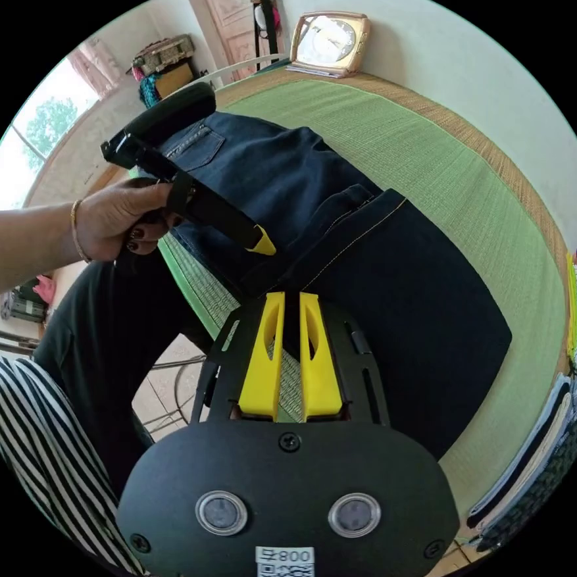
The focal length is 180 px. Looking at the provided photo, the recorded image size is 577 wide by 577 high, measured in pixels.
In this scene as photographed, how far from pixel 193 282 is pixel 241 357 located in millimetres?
178

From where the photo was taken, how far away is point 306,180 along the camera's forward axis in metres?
0.244

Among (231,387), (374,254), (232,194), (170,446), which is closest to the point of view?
(170,446)

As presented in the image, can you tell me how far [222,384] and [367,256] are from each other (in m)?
0.167

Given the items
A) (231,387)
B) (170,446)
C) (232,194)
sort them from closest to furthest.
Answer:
(170,446) < (231,387) < (232,194)

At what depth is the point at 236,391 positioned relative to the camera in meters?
0.062

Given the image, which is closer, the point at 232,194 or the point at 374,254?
the point at 374,254

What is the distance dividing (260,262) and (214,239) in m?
0.078

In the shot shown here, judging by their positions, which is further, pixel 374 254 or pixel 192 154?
pixel 192 154

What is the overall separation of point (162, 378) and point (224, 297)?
1.009m

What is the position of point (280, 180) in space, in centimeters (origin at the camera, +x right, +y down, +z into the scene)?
(-1.2, -16.3, 25.3)

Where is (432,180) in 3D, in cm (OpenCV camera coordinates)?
(25.0, -19.4, 23.4)

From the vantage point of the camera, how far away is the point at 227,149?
0.288m

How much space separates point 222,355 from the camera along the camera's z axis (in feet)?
0.249

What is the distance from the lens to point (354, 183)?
9.07 inches

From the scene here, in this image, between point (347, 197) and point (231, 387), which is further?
point (347, 197)

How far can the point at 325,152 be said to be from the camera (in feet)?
0.801

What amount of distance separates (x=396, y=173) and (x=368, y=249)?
20.0 cm

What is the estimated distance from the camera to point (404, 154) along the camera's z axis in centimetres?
25.9

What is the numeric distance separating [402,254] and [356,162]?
0.202 metres

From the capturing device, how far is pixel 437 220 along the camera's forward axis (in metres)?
0.213

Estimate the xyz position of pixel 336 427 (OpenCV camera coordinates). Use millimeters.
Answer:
(15, 42, 45)

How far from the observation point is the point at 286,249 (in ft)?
0.678
